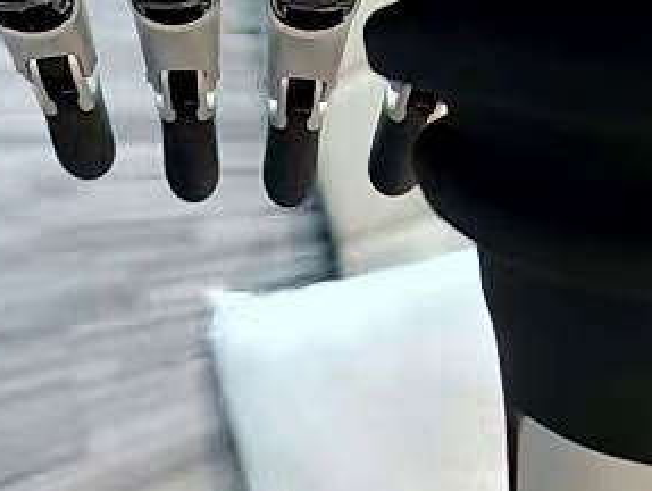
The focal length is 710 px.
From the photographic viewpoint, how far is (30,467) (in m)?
0.614

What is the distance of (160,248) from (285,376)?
0.651 ft

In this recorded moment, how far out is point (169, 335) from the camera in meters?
0.763

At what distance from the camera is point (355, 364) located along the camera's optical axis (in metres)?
0.716

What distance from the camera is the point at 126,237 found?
748mm

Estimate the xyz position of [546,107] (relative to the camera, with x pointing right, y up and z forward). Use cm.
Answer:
(1.5, 1.0, 5.5)

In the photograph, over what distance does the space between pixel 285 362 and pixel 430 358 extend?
0.527 ft

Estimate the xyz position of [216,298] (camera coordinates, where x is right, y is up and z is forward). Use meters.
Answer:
(-0.130, -0.063, 0.824)

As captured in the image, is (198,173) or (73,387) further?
(73,387)

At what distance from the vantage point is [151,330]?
74.6 cm

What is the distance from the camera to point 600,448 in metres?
0.065

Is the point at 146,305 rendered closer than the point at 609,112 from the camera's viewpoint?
No

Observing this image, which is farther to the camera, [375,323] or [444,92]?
[375,323]

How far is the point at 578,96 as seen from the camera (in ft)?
0.175

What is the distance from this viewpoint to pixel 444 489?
670 mm

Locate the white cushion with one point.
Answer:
[371, 437]

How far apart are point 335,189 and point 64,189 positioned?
0.353 metres
